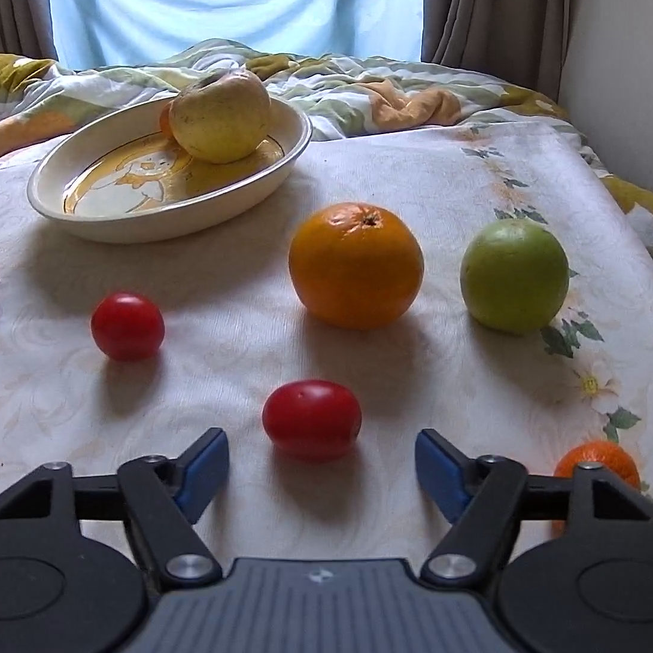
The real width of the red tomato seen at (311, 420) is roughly 34 mm.
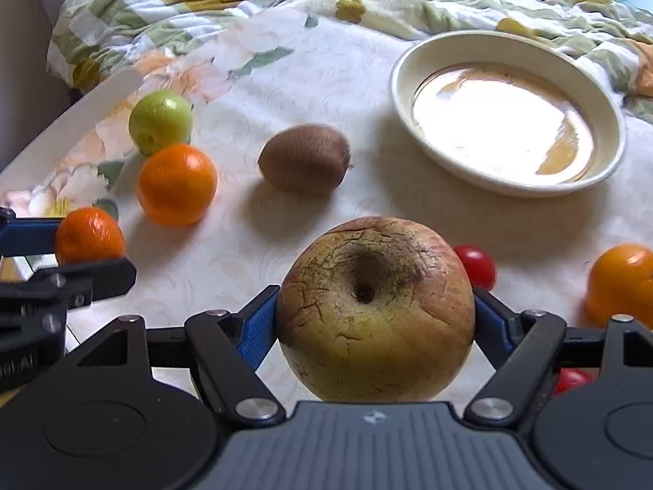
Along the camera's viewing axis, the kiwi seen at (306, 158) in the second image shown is 248 mm out.
